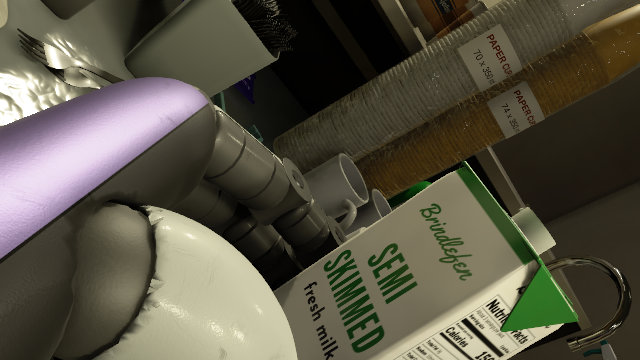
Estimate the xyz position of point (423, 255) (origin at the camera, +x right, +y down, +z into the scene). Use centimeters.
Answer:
(4.7, 3.4, 23.8)

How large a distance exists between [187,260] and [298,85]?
90.0cm

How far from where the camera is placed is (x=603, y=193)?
9.573 feet

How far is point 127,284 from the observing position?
119 millimetres

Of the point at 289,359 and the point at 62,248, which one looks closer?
the point at 62,248

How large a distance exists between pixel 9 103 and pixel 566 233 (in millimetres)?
3006

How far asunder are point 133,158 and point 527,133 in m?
2.750

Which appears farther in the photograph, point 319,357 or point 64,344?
point 319,357

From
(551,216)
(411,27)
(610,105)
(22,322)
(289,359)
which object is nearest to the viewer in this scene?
(22,322)

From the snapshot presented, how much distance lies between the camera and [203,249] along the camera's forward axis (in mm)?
134

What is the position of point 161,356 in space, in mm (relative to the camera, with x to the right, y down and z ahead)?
(-37, 41, 123)

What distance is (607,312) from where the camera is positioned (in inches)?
98.70

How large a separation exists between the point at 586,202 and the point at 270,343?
10.471ft

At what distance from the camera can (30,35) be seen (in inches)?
17.87

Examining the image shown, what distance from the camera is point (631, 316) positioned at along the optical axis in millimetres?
2432

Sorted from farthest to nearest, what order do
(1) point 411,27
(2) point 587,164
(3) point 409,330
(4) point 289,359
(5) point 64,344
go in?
(2) point 587,164, (1) point 411,27, (3) point 409,330, (4) point 289,359, (5) point 64,344

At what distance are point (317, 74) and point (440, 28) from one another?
0.241 metres

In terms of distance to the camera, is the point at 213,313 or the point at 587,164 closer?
the point at 213,313

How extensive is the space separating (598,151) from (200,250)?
3000 mm

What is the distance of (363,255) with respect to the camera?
258mm

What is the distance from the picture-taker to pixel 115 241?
0.121 meters

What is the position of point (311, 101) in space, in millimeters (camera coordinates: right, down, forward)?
(-17, -153, 1028)

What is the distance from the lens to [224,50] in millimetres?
536
